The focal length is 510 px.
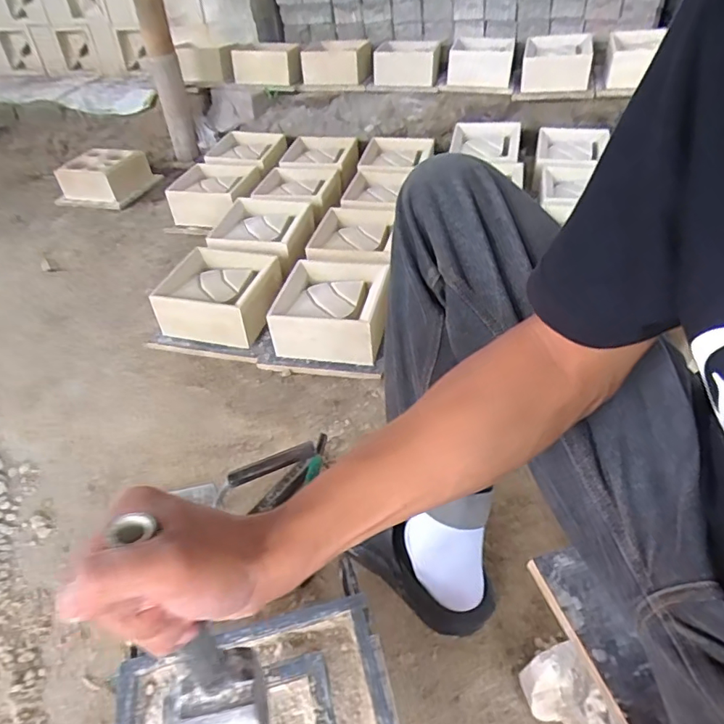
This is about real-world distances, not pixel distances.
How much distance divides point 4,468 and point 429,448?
0.825 meters

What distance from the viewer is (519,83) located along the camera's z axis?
1713 millimetres

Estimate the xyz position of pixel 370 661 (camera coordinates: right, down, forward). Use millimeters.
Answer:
(8, 277, 467)

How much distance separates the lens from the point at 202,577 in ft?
0.740

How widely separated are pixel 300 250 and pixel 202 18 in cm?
113.4

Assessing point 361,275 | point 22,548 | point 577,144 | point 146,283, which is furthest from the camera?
point 577,144

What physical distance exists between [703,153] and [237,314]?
2.795ft

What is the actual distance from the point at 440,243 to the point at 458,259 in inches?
0.89

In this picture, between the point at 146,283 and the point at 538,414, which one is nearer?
the point at 538,414

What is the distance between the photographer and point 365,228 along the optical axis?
1227 millimetres

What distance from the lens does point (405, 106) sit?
1.743 m

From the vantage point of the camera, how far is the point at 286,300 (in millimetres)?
1012

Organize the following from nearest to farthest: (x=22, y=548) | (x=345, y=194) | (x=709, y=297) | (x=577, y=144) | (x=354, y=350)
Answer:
(x=709, y=297) → (x=22, y=548) → (x=354, y=350) → (x=345, y=194) → (x=577, y=144)

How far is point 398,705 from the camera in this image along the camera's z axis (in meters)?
0.548

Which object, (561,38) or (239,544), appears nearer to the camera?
(239,544)

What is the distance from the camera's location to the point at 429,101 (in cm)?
173.2

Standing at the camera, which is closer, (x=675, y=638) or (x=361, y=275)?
(x=675, y=638)

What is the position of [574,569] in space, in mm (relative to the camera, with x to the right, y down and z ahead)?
(203, 199, 483)

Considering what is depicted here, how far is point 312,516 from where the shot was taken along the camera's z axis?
0.911ft

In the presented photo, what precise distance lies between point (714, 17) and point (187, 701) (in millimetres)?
472

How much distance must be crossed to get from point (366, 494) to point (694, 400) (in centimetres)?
26.0

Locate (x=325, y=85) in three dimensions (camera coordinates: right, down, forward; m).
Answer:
(-0.124, -0.939, 1.714)

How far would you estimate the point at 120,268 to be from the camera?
49.81 inches
